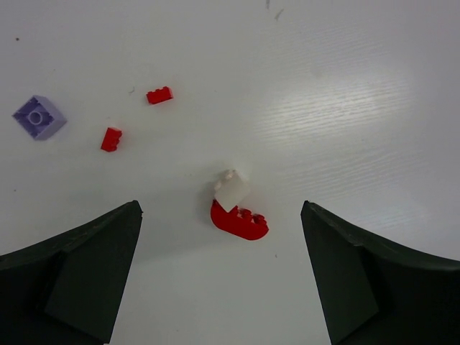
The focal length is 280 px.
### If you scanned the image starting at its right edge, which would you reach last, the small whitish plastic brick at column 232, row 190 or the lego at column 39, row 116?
the lego

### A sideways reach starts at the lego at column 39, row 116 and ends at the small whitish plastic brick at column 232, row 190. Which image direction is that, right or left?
right

